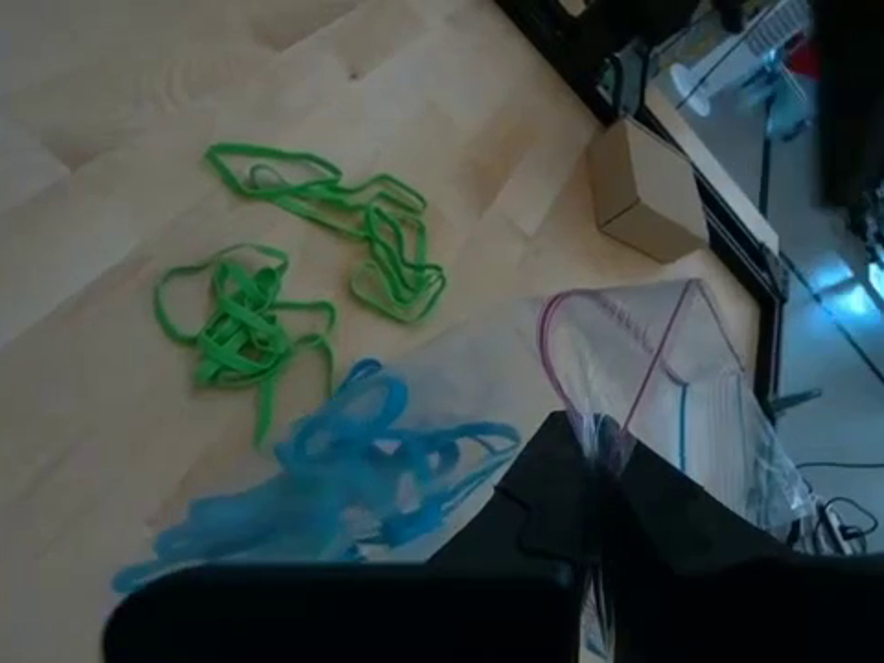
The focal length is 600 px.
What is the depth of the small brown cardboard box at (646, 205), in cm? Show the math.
True size: about 13.7 cm
Edge pixels: (625, 118), (660, 259)
Size in pixels = sqrt((660 - 625)^2 + (259 - 118)^2) = 145 px
Depth = focal length * true size / size in pixels = 600 * 13.7 / 145 = 56.7 cm
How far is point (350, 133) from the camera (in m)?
0.402
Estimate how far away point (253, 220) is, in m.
0.331
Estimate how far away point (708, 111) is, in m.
3.167
